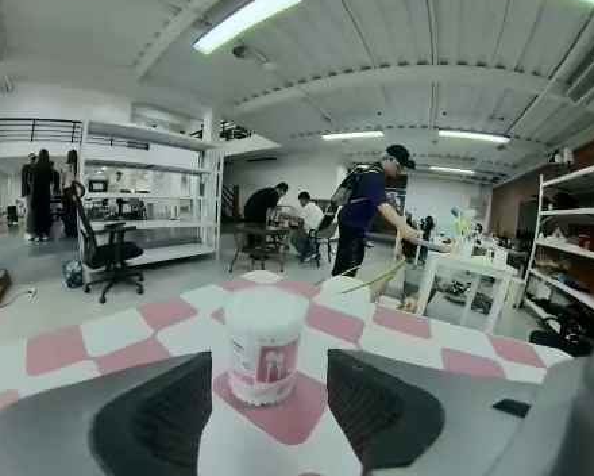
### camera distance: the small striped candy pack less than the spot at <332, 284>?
This photo doesn't show any small striped candy pack.

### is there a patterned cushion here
no

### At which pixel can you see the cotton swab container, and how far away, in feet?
<265, 346>, 0.4 feet

